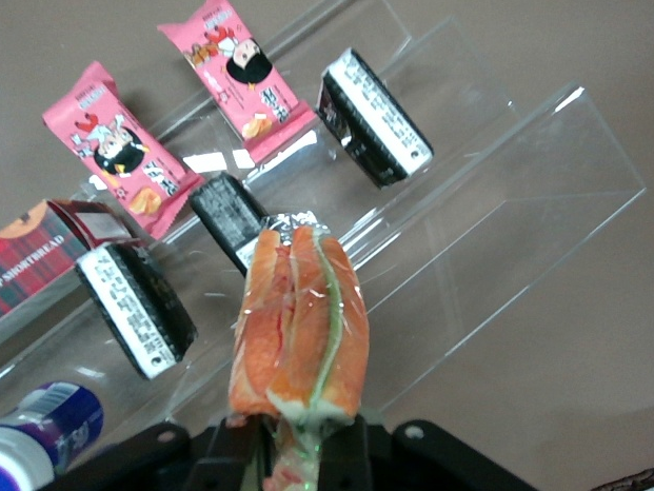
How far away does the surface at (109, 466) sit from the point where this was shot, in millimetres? Approximately 92 millimetres.
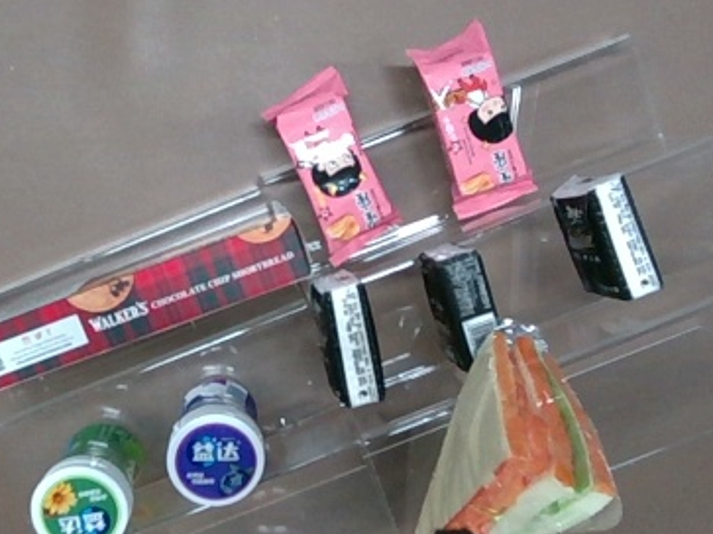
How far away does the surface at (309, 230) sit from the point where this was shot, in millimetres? Approximately 569 millimetres.
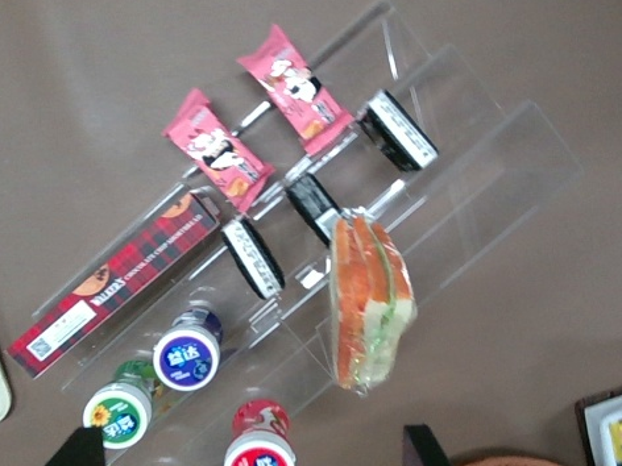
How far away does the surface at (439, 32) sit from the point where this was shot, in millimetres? Approximately 579 millimetres.
